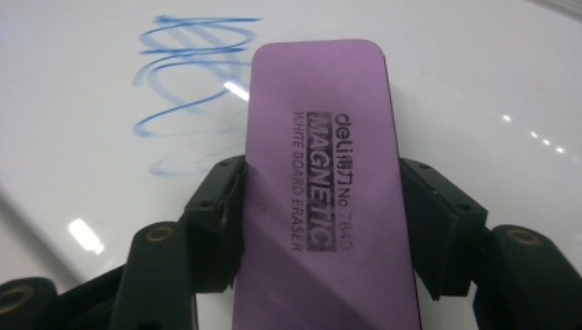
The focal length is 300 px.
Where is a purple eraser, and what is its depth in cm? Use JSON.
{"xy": [326, 278], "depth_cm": 7.9}
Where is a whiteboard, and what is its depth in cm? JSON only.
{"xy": [124, 114], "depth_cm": 14.1}
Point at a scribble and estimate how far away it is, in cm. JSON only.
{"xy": [202, 44], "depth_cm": 15.4}
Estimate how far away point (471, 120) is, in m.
0.132
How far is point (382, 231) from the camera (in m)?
0.082
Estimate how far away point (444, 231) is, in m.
0.069
